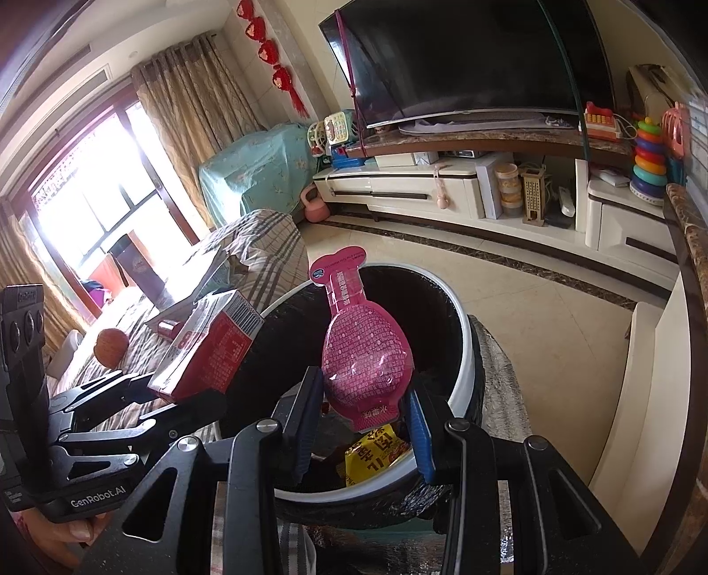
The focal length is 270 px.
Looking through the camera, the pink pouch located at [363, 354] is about 11.5 centimetres away.
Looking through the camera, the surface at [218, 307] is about 15.7 centimetres away.
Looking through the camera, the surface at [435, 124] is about 95.6 centimetres away.
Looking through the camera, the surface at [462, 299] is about 84.9 centimetres away.
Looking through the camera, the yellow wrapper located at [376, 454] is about 16.1 centimetres away.
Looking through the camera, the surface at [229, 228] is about 64.1 centimetres away.
